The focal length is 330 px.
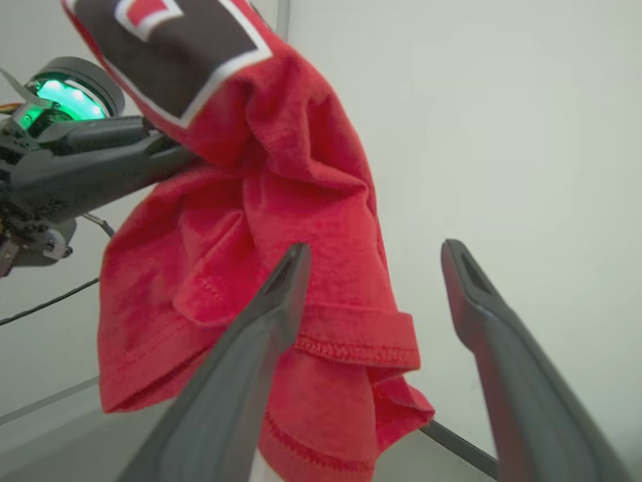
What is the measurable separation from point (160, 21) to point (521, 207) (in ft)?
1.683

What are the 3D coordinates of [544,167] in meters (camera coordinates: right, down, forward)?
(0.319, -0.105, 0.438)

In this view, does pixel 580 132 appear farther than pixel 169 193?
Yes

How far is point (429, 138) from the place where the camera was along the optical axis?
540 millimetres

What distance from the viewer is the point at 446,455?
608 millimetres

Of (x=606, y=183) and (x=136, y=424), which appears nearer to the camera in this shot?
(x=606, y=183)

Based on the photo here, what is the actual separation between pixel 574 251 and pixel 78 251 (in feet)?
2.537

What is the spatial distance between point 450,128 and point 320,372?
1.676 ft

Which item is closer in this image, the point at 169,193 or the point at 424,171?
the point at 169,193

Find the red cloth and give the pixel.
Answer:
(264, 168)

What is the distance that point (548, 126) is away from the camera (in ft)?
1.397

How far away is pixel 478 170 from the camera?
49.8cm

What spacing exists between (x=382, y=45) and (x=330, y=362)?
0.610 m

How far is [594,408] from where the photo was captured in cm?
43.6

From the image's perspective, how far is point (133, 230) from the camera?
141mm

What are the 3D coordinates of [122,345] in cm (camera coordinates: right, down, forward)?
(-8.0, 4.2, 14.1)

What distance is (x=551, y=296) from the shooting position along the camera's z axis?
45.8 centimetres

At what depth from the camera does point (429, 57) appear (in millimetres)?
519
